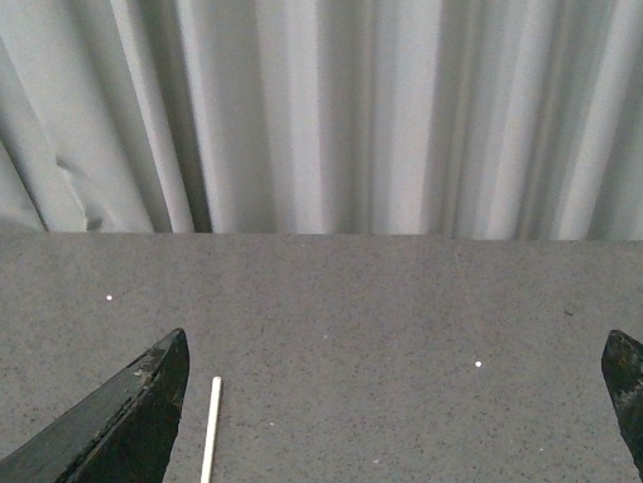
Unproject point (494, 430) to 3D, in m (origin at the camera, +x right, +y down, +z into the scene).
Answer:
(0.144, 0.158, 0.415)

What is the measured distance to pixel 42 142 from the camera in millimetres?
650

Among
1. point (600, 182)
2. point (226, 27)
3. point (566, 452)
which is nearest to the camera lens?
point (566, 452)

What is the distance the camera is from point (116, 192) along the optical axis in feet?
2.222

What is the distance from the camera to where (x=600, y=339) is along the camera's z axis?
500mm

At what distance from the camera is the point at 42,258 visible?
660mm

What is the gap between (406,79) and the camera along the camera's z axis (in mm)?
596

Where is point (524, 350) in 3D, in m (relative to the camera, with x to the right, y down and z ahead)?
(0.201, 0.108, 0.490)

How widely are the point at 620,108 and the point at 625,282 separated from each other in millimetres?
206

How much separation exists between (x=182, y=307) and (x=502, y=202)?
42.5cm

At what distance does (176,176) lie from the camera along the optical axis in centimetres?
67.0

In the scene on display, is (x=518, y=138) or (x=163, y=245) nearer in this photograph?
(x=518, y=138)

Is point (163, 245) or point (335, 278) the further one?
point (163, 245)

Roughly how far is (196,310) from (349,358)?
18.3cm

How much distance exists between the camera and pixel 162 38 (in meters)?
0.590

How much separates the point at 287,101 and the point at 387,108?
12.5cm

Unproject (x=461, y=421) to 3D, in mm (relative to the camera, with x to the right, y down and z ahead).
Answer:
(119, 153, 424)

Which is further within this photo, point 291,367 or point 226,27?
point 226,27

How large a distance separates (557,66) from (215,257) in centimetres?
48.5

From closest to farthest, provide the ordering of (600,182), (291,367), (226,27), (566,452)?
(566,452) → (291,367) → (226,27) → (600,182)

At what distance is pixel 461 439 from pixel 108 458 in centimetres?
39.0

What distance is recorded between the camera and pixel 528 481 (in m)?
0.377

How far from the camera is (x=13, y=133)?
65.9 cm
